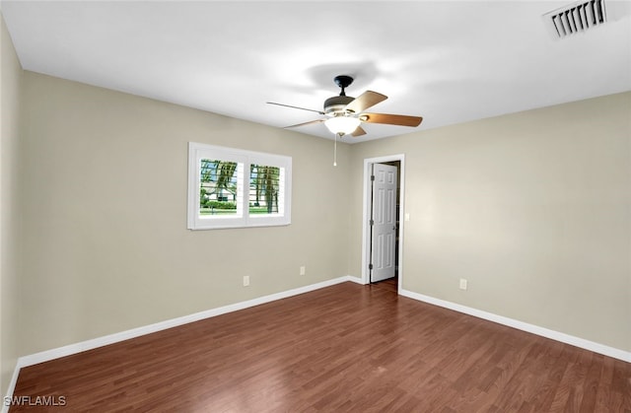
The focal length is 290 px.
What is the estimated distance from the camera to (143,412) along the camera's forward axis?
1.93 metres

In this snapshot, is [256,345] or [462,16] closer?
[462,16]

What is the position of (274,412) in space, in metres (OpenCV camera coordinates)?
(-0.28, 1.39, 1.95)

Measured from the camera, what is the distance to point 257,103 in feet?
10.3

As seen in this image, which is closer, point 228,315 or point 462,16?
point 462,16

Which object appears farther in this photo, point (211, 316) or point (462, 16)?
point (211, 316)

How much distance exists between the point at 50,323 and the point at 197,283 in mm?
1284

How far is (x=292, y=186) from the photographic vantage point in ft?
14.3

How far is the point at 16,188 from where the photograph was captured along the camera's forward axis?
2.22 meters

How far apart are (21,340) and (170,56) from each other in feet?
8.59

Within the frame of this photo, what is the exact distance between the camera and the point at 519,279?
11.0ft

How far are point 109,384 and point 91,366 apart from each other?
40 centimetres

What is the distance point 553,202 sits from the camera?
10.2ft

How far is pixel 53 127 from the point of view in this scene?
2531 millimetres

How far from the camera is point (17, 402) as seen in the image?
6.57 ft

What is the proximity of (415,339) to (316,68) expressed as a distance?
2.79m

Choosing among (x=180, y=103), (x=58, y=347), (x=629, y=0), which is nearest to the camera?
(x=629, y=0)

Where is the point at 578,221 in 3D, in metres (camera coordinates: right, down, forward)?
(2.68, 0.15, 2.95)

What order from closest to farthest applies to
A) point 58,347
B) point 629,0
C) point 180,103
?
point 629,0 < point 58,347 < point 180,103

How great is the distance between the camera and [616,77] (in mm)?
2420

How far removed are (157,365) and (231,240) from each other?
61.2 inches

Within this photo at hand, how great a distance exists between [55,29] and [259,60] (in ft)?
4.22

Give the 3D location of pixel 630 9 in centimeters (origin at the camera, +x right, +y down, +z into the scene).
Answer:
(173, -108, 159)
